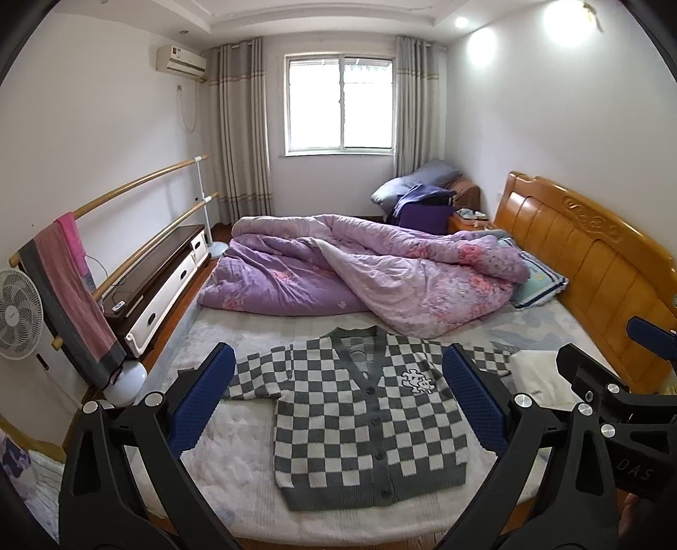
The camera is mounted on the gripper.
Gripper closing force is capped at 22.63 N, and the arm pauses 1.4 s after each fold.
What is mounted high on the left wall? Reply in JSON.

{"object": "air conditioner"}

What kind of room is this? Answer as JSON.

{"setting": "bedroom"}

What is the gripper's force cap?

22.63 N

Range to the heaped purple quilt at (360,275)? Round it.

The depth is 1.1 m.

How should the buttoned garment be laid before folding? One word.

Flat

